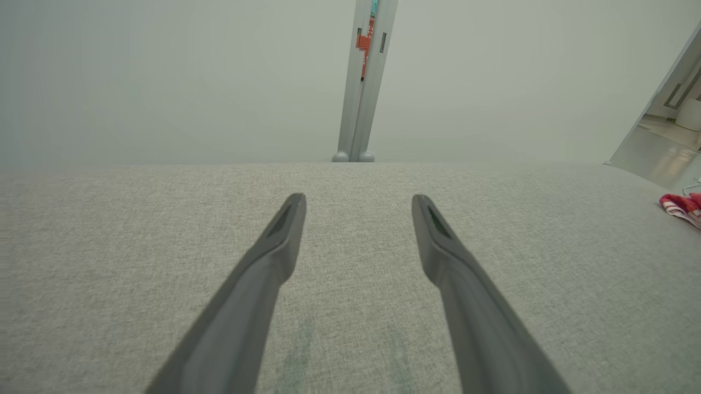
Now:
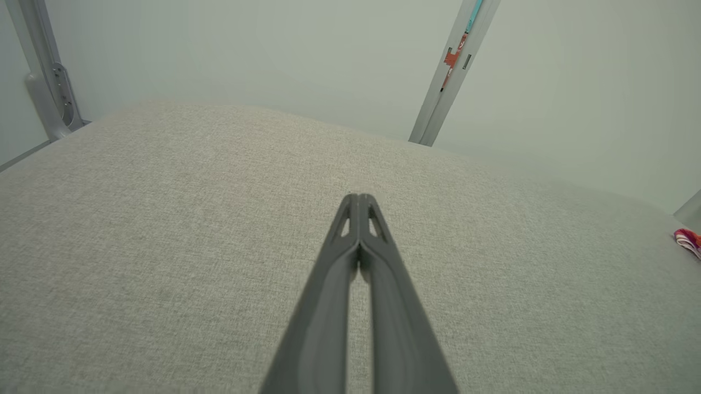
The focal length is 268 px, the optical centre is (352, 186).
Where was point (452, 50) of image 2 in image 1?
[363, 31]
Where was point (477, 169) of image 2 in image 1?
[431, 185]
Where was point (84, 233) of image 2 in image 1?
out of view
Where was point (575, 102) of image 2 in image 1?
[505, 68]
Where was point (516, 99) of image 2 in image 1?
[445, 77]
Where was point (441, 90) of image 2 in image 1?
[362, 79]
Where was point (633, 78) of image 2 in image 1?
[557, 32]
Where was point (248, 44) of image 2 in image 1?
[83, 66]
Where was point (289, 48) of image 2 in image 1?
[146, 61]
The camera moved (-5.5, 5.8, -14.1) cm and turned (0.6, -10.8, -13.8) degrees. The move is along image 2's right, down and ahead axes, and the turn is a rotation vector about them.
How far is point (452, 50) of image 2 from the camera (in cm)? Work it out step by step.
Match in image 1: (363, 31)
Lens distortion: small
Without the rotation = (363, 31) rotated by (-0.6, 10.8, 13.8) degrees = (452, 42)
Disparity in y = 42 - 50 = -8 px, too small to triangulate
Depth ~ 64.1 cm
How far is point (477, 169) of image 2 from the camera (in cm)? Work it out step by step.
Match in image 1: (431, 185)
Lens distortion: small
Without the rotation = (431, 185) rotated by (-0.6, 10.8, 13.8) degrees = (487, 215)
Disparity in y = 215 - 169 = 46 px
Pixels from centre = 215 - 186 = 29 px
Depth = (focal length * move down - pixels from centre * move ahead) / disparity = (268 * 5.8 - 29 * (-14.1)) / 46 = (1554.4 - (-408.9)) / 46 = 1963.3 / 46 = 42.7 cm
